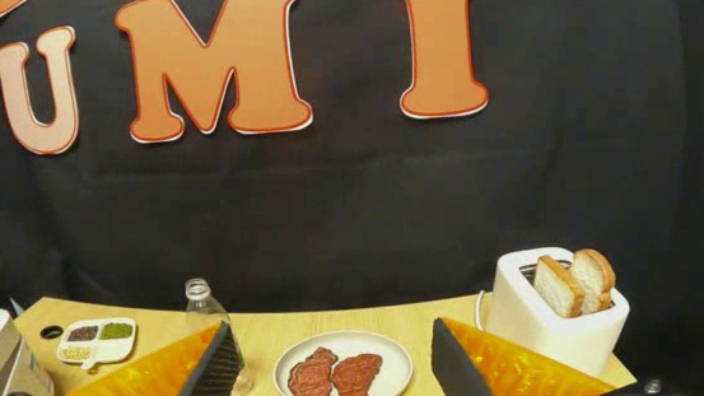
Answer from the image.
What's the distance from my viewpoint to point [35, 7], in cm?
59.3
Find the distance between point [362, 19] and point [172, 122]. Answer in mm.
408
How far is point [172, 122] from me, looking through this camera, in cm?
69.8
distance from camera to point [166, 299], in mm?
832
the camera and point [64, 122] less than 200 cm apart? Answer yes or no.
Yes.
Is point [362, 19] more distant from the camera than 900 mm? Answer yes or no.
No.
